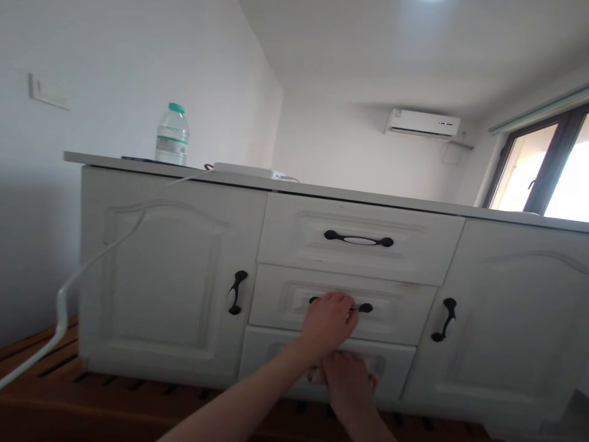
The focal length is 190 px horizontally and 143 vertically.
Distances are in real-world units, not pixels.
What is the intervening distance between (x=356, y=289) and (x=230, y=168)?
450mm

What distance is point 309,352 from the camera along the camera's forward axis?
0.31m

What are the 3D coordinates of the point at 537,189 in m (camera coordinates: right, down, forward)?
(2.218, -0.382, 1.270)

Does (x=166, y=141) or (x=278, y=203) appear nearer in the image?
(x=278, y=203)

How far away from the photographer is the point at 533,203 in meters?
1.28

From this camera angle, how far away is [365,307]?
1.315 feet

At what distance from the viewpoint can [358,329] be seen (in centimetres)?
42.1

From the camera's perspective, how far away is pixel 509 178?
5.749 ft

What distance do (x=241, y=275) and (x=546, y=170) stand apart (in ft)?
8.32

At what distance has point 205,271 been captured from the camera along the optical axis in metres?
0.49

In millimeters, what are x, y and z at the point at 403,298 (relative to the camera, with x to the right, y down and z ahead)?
(239, 226, 377)

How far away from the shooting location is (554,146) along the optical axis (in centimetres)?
113.4

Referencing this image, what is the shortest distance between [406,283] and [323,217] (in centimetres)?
26.1

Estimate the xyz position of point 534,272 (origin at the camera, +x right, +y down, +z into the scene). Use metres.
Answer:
(0.504, 0.148, 0.297)

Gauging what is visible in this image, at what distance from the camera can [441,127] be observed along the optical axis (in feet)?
6.29

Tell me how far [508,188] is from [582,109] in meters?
1.08

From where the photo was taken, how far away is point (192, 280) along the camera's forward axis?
0.50 m

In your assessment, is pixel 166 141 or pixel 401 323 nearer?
pixel 401 323

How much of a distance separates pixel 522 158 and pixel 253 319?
311.7 centimetres

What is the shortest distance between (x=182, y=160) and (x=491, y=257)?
0.83 metres
